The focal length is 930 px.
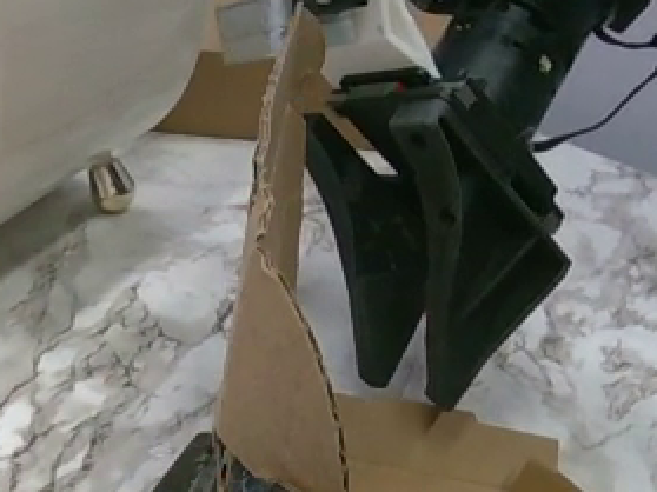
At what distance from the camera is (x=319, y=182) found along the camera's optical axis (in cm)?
40.3

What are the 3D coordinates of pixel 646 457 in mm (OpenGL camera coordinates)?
(151, -101, -439)

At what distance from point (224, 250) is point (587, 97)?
1.323ft

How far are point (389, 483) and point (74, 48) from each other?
22.0 centimetres

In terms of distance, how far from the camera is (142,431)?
0.383 meters

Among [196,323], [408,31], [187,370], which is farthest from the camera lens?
[196,323]

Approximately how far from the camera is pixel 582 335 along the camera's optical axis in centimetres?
52.1

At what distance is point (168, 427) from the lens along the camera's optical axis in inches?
15.33

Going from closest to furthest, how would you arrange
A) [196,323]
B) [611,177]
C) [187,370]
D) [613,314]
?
[187,370] < [196,323] < [613,314] < [611,177]

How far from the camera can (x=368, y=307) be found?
406mm

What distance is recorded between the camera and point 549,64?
398 mm

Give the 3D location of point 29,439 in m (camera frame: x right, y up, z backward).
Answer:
(-0.122, -0.079, -0.366)

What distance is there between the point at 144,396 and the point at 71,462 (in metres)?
0.052

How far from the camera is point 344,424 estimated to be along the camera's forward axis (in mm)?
395

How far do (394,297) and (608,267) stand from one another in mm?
237

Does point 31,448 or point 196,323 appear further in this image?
point 196,323

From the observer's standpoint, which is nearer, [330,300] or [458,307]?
[458,307]

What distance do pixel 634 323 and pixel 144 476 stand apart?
12.33 inches

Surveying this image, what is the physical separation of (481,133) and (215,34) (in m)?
0.308

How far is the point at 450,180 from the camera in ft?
1.146

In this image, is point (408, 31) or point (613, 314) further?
point (613, 314)

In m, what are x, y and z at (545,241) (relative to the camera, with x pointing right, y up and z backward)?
(0.088, 0.001, -0.384)

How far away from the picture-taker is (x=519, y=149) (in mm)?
373
